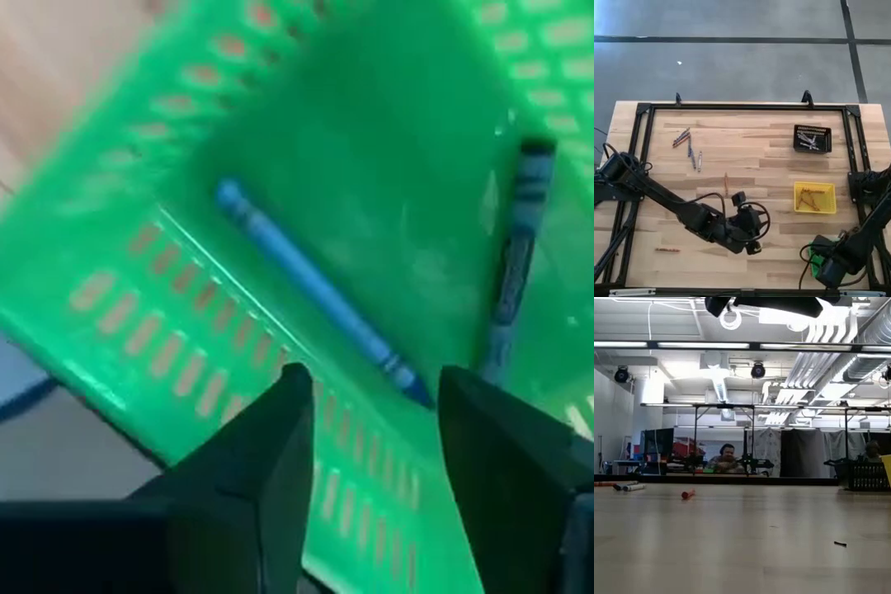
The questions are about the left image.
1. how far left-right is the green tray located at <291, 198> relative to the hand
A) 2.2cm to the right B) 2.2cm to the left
B)
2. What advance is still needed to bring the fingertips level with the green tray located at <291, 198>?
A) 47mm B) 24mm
A)
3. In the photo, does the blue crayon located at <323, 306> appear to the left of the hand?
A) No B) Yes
B)
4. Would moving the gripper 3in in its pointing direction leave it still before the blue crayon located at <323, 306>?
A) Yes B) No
B)
